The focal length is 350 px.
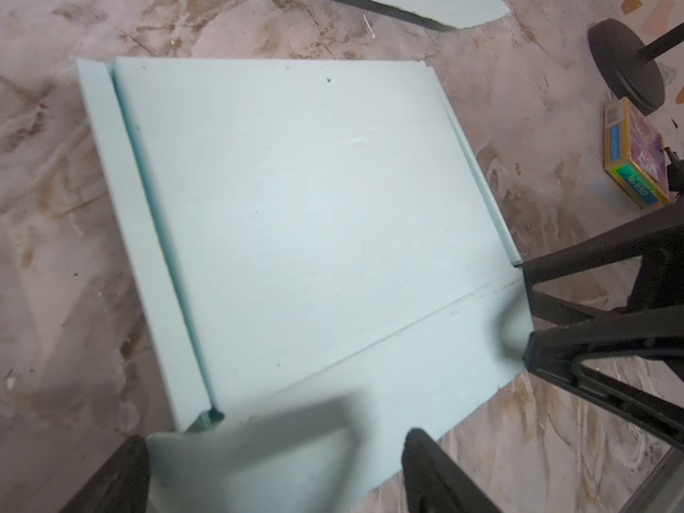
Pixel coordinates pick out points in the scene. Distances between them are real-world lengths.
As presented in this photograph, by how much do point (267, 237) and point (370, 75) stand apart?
0.299ft

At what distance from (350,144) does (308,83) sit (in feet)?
0.088

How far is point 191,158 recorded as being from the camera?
9.9 centimetres

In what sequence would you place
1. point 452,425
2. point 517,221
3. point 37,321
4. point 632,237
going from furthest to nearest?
1. point 517,221
2. point 632,237
3. point 452,425
4. point 37,321

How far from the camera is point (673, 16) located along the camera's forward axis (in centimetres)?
58.1

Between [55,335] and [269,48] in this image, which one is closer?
[55,335]

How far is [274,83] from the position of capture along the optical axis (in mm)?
125

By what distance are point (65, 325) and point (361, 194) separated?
0.365ft

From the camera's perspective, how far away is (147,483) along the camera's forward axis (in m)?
0.085

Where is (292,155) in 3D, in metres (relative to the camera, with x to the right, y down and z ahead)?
(-0.018, -0.032, 0.121)

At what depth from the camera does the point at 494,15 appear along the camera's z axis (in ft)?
0.956

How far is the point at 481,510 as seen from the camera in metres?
0.073

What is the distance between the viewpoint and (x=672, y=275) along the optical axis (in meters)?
0.181

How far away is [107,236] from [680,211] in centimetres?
23.3

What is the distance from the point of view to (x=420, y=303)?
138 mm

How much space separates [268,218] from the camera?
0.357 feet

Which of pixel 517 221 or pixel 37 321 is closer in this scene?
pixel 37 321

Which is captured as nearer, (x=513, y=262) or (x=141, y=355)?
(x=141, y=355)

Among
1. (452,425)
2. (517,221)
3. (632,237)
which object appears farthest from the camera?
(517,221)

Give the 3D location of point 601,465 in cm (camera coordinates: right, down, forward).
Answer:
(14.9, 11.5, 24.4)

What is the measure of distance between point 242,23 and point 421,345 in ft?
0.562

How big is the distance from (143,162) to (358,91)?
0.308 ft

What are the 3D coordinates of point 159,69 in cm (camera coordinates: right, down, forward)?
(-5.7, -5.4, 10.1)
